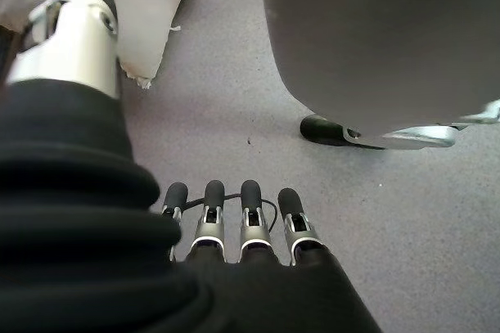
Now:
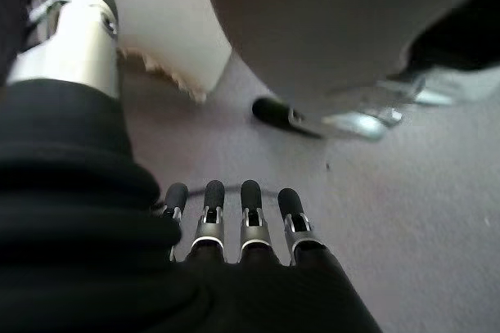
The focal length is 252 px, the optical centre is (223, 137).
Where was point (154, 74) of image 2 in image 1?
hidden
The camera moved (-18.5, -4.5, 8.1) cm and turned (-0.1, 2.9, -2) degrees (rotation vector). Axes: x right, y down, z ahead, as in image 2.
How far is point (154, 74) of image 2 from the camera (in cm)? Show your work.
Same point in image 1: hidden, so can't triangulate
Estimated depth ≈ 66.7 cm
